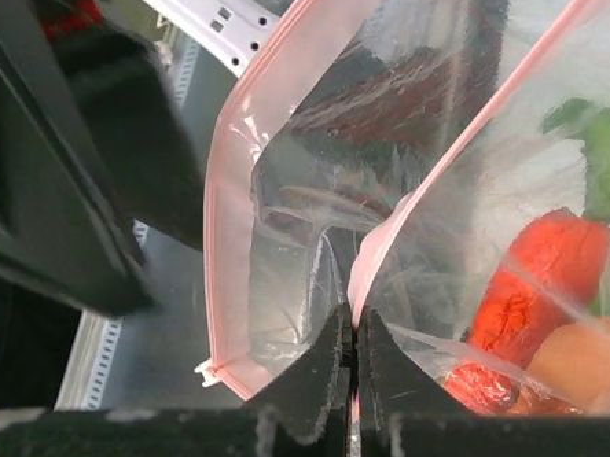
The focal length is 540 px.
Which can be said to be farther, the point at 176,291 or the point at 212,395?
the point at 176,291

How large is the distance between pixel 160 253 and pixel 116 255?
25.94 inches

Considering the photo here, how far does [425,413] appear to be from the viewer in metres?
0.07

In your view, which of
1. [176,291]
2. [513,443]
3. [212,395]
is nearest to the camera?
[513,443]

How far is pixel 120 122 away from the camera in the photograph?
8.64 inches

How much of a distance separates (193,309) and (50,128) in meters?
0.57

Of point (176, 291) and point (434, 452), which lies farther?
point (176, 291)

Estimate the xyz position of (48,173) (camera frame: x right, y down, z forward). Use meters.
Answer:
(-0.059, -0.012, 0.130)

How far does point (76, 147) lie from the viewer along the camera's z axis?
132 mm

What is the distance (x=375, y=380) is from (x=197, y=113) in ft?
2.51

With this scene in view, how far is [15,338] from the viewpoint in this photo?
1.00 metres

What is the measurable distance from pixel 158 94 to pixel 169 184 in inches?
1.42

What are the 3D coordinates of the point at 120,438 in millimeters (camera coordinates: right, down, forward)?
(-12, 13, 35)

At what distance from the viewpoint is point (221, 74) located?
2.608ft

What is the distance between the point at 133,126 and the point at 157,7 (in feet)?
0.73

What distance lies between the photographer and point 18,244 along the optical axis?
0.14 meters

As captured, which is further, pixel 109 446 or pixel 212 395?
pixel 212 395

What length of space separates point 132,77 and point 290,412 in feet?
0.57

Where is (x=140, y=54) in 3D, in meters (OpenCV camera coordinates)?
(-0.061, -0.066, 0.213)

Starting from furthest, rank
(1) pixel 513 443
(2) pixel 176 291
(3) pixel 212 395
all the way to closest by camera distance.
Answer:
(2) pixel 176 291 → (3) pixel 212 395 → (1) pixel 513 443

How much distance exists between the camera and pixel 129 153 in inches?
8.81

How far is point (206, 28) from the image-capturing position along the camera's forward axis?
40.3cm

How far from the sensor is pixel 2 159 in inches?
5.13
